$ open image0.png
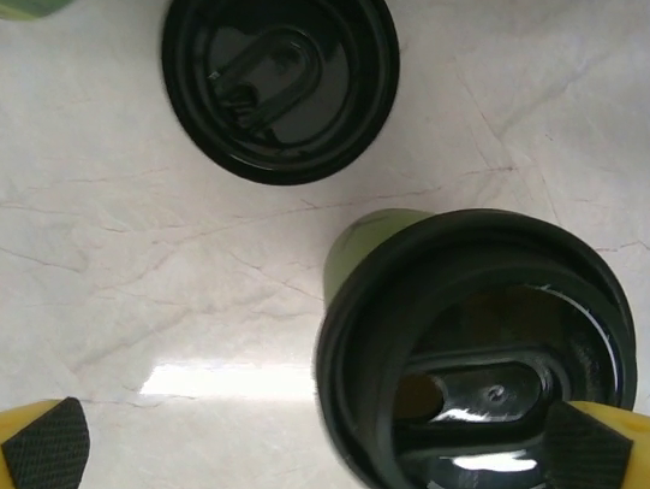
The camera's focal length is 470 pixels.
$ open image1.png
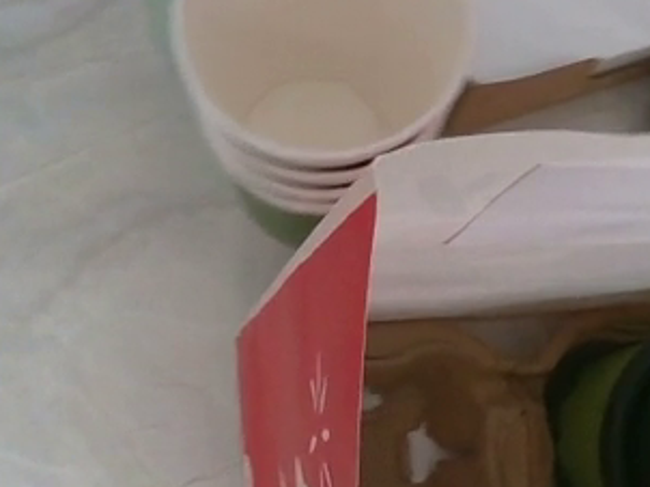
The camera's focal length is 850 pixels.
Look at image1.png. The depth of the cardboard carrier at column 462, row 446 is 32.5 centimeters.
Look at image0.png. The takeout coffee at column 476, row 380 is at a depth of 11.8 centimeters.
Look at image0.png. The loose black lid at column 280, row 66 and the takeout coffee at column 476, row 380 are 14.0 centimeters apart.
